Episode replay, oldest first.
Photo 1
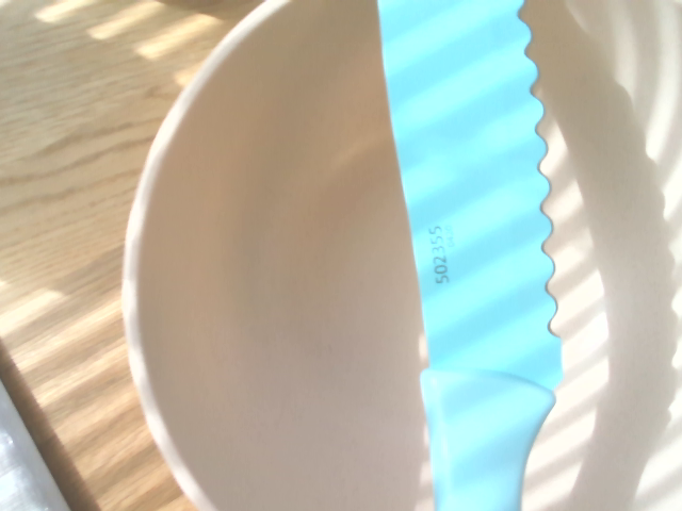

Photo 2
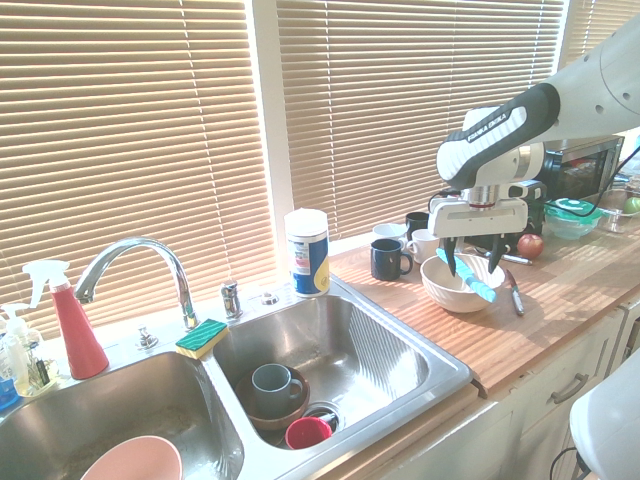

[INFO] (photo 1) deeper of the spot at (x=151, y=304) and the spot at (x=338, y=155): The spot at (x=338, y=155)
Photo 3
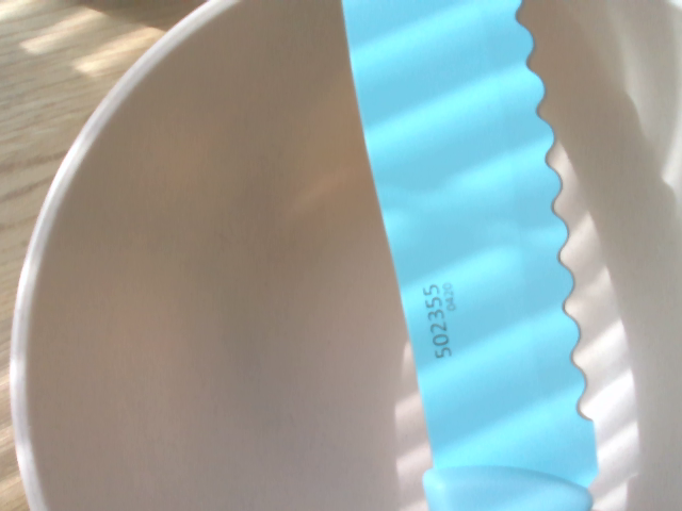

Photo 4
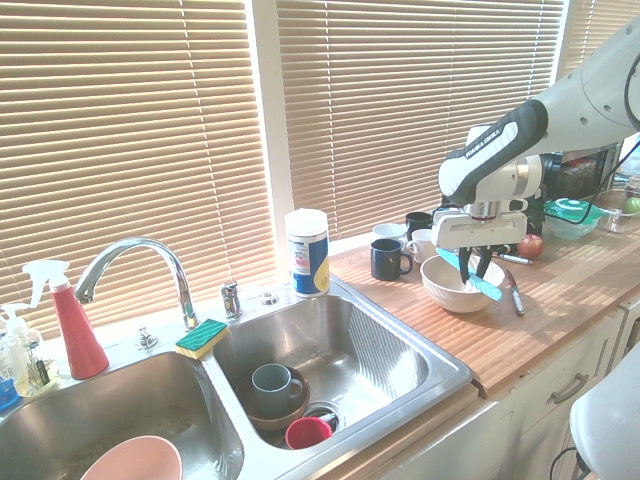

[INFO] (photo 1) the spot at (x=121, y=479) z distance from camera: 258 mm
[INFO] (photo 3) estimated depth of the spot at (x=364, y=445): 222 mm
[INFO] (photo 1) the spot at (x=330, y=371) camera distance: 250 mm
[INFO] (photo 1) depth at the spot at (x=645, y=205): 252 mm
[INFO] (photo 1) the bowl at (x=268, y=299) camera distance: 241 mm
